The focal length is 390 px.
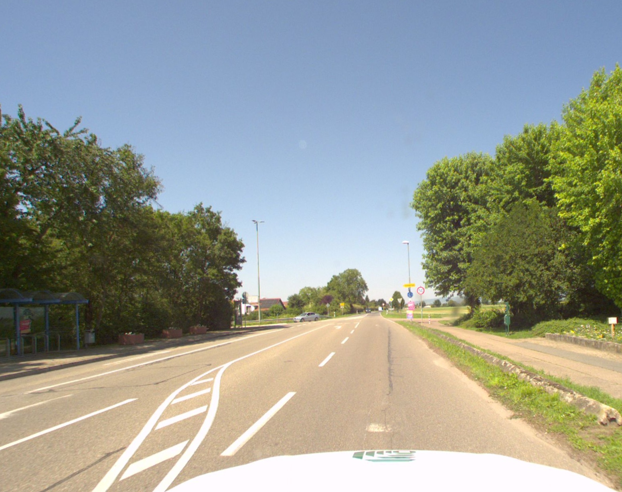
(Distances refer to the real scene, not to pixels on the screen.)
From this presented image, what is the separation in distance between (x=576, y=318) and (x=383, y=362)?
49.1ft

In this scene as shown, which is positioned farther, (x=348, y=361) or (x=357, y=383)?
(x=348, y=361)

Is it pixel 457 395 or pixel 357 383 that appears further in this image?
pixel 357 383

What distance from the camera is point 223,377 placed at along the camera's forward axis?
894 centimetres

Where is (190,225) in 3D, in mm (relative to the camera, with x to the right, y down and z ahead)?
(-9631, -1456, 35302)

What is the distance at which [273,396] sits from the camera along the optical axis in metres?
6.49

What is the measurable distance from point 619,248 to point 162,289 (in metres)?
30.6

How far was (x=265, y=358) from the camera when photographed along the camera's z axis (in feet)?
38.8

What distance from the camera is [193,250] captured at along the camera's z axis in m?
33.8

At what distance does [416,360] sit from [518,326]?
1556 cm

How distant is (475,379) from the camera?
7.00m

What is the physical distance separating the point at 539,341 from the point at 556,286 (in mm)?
6865

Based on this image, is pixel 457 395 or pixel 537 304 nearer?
pixel 457 395

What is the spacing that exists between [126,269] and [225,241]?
11515 millimetres

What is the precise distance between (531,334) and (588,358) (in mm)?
8846

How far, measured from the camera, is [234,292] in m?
36.9

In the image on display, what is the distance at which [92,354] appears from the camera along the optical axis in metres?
17.6

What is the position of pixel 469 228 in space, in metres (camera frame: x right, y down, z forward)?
(11.84, -1.37, 27.82)

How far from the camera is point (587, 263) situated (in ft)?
61.0

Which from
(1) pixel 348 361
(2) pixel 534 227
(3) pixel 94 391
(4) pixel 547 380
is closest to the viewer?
(4) pixel 547 380

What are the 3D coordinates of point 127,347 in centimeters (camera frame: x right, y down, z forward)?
(-903, 517, 2106)

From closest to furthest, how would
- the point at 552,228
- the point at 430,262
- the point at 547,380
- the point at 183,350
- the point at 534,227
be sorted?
the point at 547,380
the point at 183,350
the point at 552,228
the point at 534,227
the point at 430,262

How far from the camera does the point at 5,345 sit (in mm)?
19920
